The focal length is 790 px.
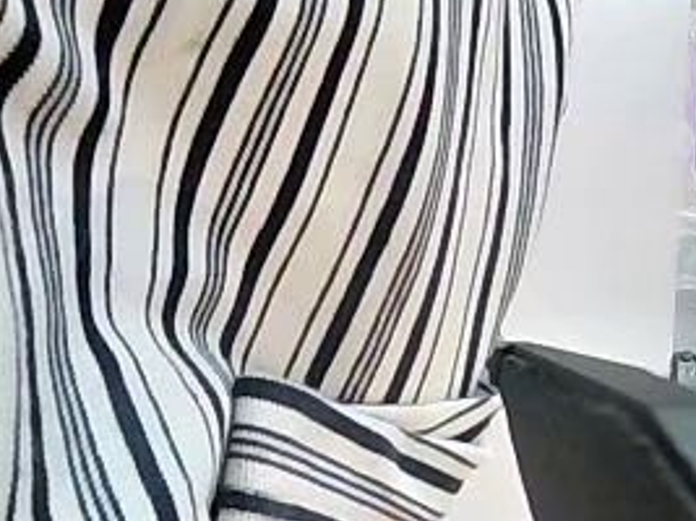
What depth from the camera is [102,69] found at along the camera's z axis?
90 mm

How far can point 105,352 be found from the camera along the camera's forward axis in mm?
88

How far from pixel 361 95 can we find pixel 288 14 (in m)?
0.017

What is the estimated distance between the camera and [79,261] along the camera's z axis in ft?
0.285

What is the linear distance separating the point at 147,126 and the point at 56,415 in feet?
0.124

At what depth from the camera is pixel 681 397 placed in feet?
0.249

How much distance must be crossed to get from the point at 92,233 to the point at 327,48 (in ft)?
0.145

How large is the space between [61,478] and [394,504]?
2.44 inches

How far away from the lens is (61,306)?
0.083 meters

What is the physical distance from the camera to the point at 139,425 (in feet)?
0.291

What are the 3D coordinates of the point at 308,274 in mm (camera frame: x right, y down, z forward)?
(-6, 2, 117)

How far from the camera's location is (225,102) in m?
0.105

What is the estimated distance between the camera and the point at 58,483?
77 mm

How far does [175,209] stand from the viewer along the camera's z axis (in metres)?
0.101

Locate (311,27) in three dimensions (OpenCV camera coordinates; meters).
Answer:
(-0.005, -0.032, 0.110)

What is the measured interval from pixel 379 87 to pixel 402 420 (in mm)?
52

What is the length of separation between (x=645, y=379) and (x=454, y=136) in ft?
0.197

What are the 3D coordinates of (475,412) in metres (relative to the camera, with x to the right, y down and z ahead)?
(0.021, 0.026, 0.135)
